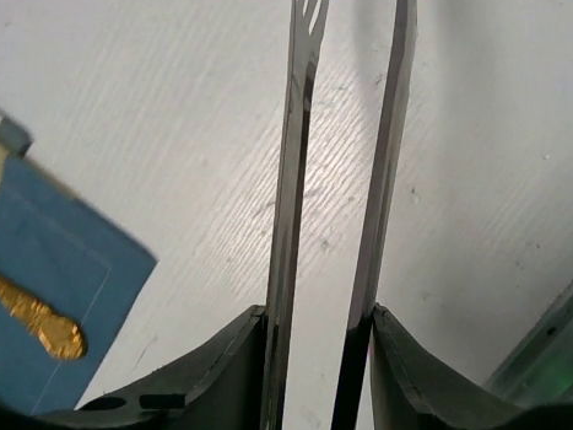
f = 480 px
The gold fork sideways from the fingers: how far?
Answer: left: 16.1 cm
Teleop check — nudging the hand 3 cm forward, would it still be short of the gold fork? True or false?
Answer: true
